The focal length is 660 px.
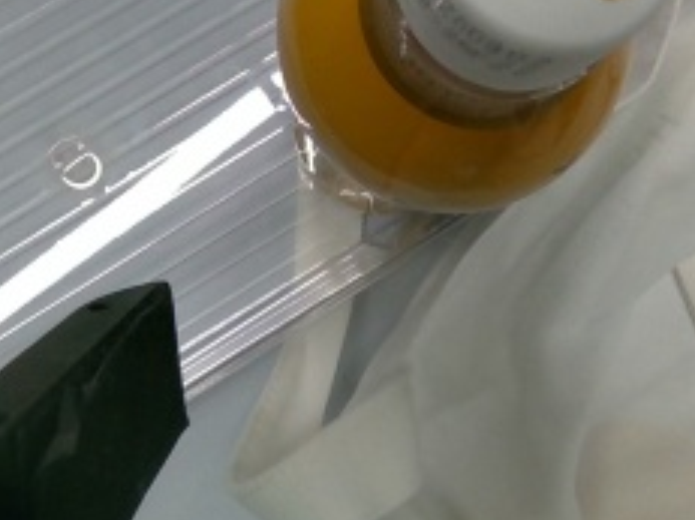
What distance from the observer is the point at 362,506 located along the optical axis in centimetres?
14.5

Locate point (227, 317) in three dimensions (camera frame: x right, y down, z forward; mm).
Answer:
(-42, 20, 236)

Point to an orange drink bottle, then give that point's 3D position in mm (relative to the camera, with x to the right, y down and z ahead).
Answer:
[464,76], at (14, -23, 80)

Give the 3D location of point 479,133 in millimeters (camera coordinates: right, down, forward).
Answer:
(20, -19, 97)

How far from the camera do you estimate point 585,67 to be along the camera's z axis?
7.3 centimetres

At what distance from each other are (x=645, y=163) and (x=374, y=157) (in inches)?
4.15

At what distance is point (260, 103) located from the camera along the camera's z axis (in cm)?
23.0

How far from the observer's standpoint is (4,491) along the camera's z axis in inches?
2.45

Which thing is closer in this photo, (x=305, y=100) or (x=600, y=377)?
(x=305, y=100)

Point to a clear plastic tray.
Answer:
(10, 163)

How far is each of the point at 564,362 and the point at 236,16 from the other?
0.157 m

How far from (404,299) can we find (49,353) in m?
0.172

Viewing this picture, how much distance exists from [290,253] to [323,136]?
12.5 centimetres

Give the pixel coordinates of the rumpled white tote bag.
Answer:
(597, 362)

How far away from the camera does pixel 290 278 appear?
235 millimetres

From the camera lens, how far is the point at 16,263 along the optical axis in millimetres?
230

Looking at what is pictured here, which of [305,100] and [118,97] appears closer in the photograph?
[305,100]

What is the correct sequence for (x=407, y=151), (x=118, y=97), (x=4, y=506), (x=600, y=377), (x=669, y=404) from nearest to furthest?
(x=4, y=506) → (x=407, y=151) → (x=600, y=377) → (x=118, y=97) → (x=669, y=404)

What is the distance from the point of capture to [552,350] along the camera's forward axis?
0.177 m

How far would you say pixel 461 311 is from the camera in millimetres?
217
